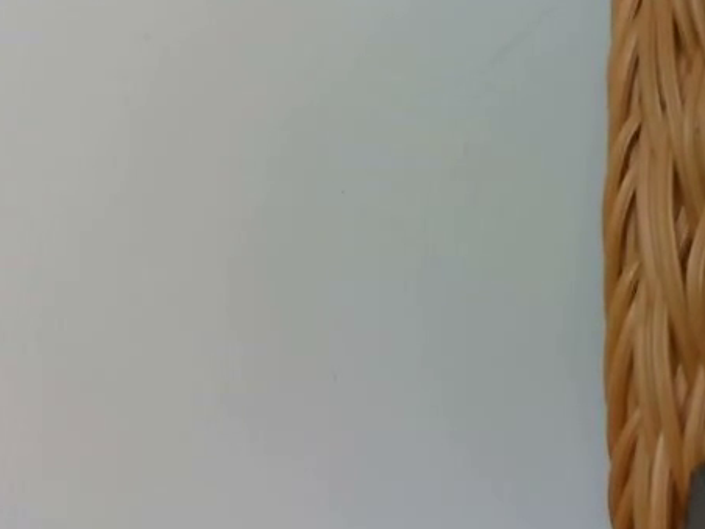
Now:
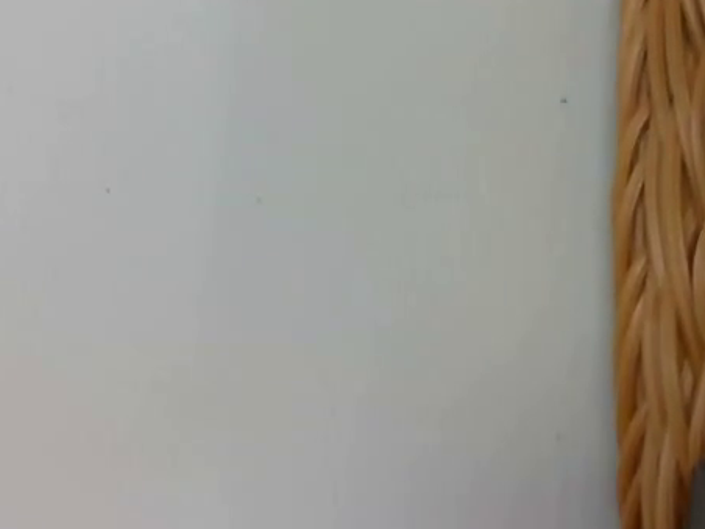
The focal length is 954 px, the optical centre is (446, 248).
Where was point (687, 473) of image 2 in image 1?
moved
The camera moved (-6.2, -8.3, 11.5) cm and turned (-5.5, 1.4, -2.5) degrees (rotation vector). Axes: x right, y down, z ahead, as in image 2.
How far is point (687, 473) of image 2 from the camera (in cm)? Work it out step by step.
In image 1: it moved, so can't triangulate
Depth ~ 13.6 cm
